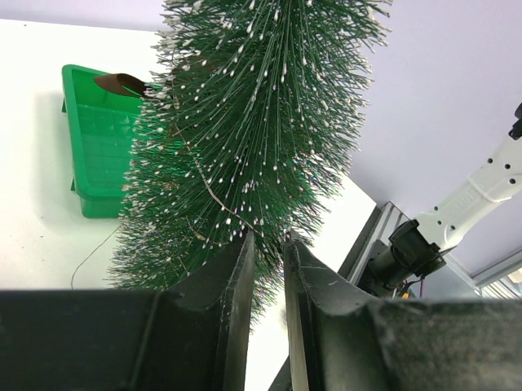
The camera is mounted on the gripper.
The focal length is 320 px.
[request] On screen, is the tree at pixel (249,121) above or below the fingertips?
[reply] The tree at pixel (249,121) appears above the fingertips in the camera image.
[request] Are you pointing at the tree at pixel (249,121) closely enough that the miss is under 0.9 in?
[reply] no
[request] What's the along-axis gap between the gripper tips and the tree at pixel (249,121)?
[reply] The fingertips would come level with the tree at pixel (249,121) after a forward move of 3.2 cm.
